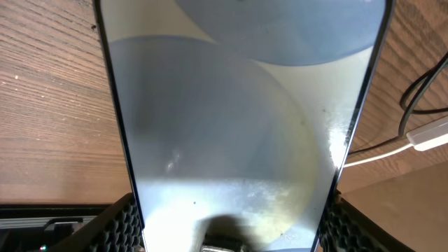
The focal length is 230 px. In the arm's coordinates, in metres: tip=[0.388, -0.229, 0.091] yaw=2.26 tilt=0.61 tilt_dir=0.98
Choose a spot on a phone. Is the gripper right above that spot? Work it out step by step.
Phone: at (240, 73)
Spot straight below the gripper: (222, 206)
Offset right in the image ≈ 0.010 m
Offset up in the image ≈ 0.047 m
Image right, in the arm's axes = (cos(yaw), sin(yaw)) = (cos(2.26), sin(2.26)) = (-0.636, 0.772)
Image up, in the arm's axes = (-sin(yaw), cos(yaw)) = (-0.772, -0.636)
Move = offset right × image right + offset up × image up = 0.010 × (-0.636, 0.772) + 0.047 × (-0.772, -0.636) = (-0.043, -0.022) m
Goal = tip + move = (0.388, -0.229) + (-0.043, -0.022) = (0.345, -0.251) m
Length of the move = √((-0.043)² + (-0.022)²) = 0.048 m
Lined up (within 0.02 m)? 0.048 ≥ 0.02, so no
